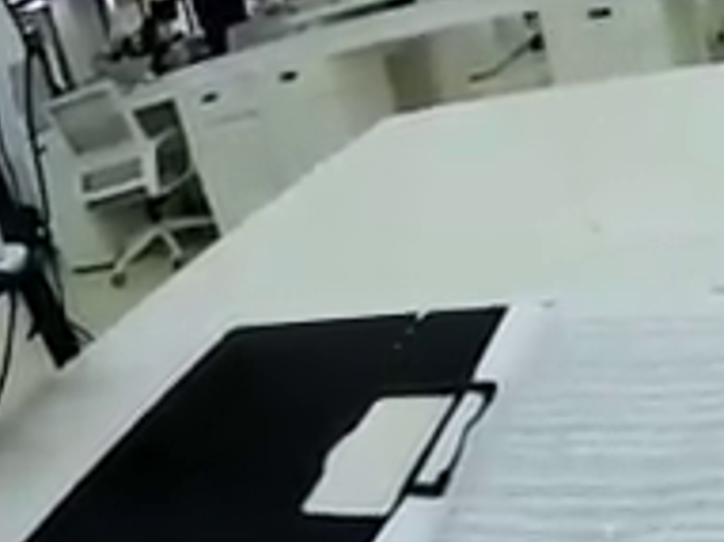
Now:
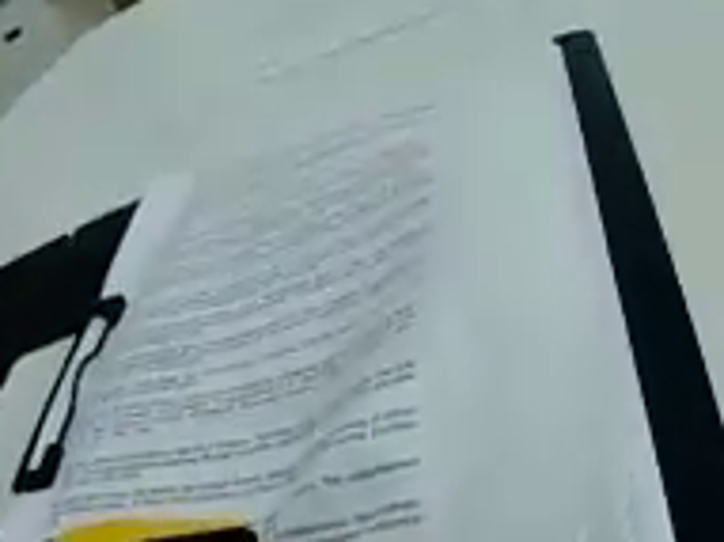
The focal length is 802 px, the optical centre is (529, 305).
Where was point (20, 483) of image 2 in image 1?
[410, 488]
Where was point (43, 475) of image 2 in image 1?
[434, 488]
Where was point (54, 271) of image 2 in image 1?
[410, 342]
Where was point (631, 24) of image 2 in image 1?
out of view
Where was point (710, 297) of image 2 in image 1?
out of view
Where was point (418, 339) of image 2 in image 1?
out of view
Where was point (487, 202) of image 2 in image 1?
out of view
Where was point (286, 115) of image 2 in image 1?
[614, 278]
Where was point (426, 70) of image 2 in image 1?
out of view
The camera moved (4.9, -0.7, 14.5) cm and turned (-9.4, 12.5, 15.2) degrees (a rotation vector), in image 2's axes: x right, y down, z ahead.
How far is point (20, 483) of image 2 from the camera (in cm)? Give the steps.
Match in image 1: (410, 488)
Lens distortion: too large to triangulate
Depth: about 23.1 cm
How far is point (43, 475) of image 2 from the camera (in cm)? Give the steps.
Match in image 1: (434, 488)
Lens distortion: too large to triangulate
Depth: about 22.8 cm
